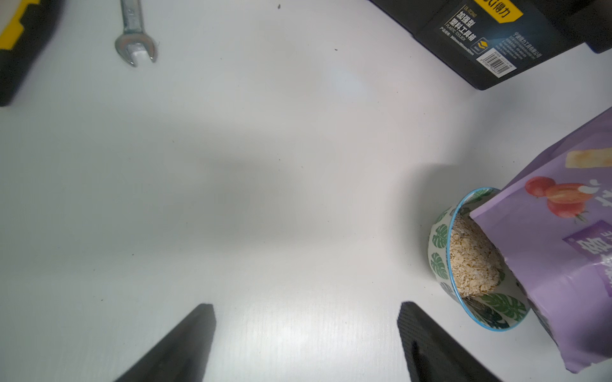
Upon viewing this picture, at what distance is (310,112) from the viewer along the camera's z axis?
0.218 meters

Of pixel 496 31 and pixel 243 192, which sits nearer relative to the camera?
pixel 243 192

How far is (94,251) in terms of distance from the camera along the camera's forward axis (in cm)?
15.1

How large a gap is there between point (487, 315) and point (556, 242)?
87 mm

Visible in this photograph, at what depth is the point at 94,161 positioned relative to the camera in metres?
0.158

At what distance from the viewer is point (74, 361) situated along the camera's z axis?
0.142 m

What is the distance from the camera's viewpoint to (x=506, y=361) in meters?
0.262

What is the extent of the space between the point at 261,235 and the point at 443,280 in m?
0.172

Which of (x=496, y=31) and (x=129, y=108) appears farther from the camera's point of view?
(x=496, y=31)

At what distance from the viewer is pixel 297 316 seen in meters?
0.190

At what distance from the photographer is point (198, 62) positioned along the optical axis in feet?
0.621

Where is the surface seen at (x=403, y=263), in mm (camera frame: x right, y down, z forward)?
(106, 74, 231)

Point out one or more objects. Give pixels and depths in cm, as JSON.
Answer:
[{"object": "steel wrench", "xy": [134, 42], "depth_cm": 17.0}]

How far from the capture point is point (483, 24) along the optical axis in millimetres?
230

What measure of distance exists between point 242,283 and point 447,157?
272mm

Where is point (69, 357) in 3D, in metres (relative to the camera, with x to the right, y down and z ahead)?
(-0.156, 0.104, 0.141)

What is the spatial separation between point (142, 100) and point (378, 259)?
0.252 m

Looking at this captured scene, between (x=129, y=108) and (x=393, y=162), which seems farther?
(x=393, y=162)
